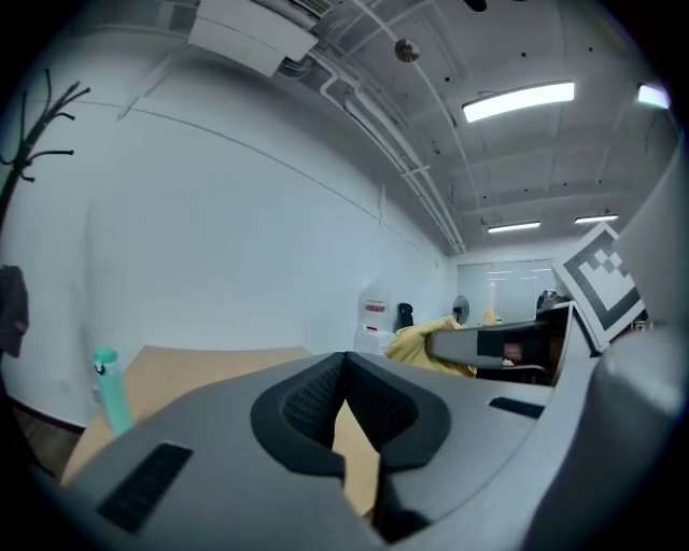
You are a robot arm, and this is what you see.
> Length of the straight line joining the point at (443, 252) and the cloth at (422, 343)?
My estimate is 477.6 cm.
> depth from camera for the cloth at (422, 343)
14.7 cm from the camera.
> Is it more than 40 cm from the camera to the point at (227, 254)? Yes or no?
yes
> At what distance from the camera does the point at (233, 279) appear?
Depth: 94.0 cm.
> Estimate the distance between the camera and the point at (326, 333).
Estimated at 142.1 cm.
